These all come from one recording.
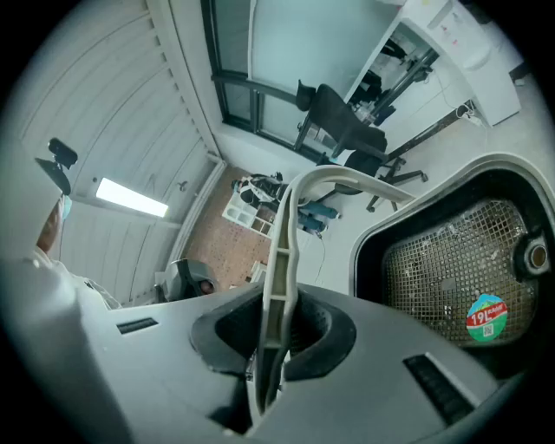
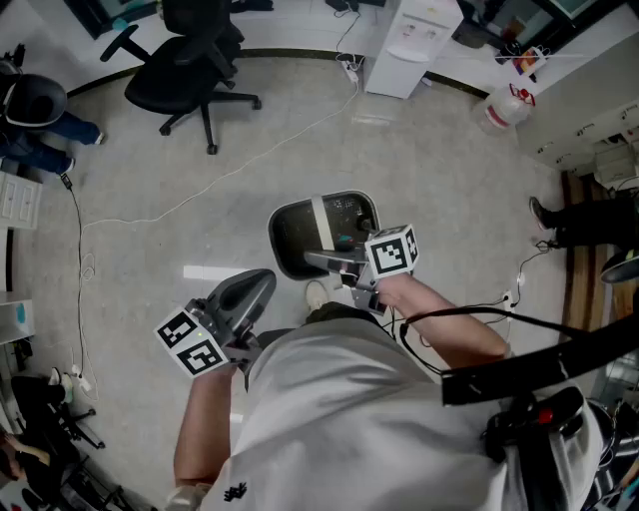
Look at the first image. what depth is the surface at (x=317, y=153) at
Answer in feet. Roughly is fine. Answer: 7 feet
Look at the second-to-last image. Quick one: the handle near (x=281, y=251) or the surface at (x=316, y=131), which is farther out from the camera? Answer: the surface at (x=316, y=131)
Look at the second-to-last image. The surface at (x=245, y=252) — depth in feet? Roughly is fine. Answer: 9 feet
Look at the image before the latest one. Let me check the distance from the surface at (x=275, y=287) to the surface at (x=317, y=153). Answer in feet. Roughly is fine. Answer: 8 feet
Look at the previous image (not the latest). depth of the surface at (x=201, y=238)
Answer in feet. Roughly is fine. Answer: 9 feet
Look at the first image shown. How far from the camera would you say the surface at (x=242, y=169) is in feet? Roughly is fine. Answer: 10 feet
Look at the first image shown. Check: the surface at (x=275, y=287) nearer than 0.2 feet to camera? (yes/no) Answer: no
